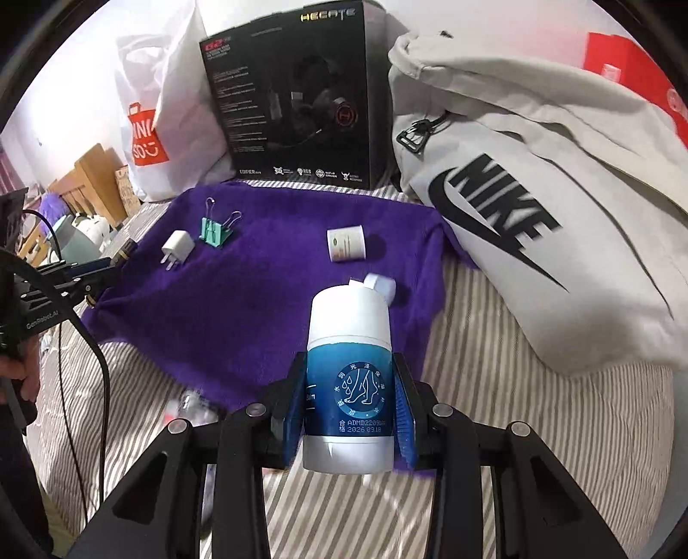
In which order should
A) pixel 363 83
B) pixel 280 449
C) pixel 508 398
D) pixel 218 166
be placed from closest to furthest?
pixel 280 449 < pixel 508 398 < pixel 363 83 < pixel 218 166

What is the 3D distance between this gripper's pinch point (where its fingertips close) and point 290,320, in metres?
0.097

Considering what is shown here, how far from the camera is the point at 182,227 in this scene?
0.291 meters

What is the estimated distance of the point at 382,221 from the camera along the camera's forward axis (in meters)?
0.244

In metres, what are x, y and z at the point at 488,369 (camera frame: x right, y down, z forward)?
(0.108, 0.060, 0.179)

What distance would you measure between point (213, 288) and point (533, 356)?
0.300m

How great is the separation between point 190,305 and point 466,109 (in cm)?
31.7

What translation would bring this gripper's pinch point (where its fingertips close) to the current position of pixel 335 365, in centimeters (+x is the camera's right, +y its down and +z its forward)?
(-0.6, -1.0, -3.7)

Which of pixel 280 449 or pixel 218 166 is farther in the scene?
pixel 218 166

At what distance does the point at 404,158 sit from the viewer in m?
0.247

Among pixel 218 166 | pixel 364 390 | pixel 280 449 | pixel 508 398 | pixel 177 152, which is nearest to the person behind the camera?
pixel 280 449

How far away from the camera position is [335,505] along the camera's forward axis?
0.436 ft

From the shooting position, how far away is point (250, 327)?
210 mm

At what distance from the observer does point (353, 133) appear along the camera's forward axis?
255 millimetres

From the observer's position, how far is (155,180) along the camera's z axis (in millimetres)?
303

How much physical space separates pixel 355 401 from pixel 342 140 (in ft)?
0.910

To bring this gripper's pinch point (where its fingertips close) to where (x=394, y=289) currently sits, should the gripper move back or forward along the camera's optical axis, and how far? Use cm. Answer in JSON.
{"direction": "forward", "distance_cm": 7.3}

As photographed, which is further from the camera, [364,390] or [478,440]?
[364,390]

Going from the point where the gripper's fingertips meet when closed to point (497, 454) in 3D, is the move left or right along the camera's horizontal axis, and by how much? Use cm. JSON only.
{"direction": "right", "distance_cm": 4.4}

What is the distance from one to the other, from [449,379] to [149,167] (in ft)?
1.510

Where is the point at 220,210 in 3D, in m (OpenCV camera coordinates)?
(-0.163, -0.104, 0.294)

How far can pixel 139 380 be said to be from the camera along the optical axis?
0.618 ft

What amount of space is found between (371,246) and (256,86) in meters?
0.236

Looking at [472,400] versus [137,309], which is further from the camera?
[137,309]

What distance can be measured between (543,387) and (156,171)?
1.741 ft

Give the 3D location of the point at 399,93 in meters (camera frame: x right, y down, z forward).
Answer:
(0.047, -0.189, 0.196)

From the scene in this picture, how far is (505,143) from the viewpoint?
0.495 feet
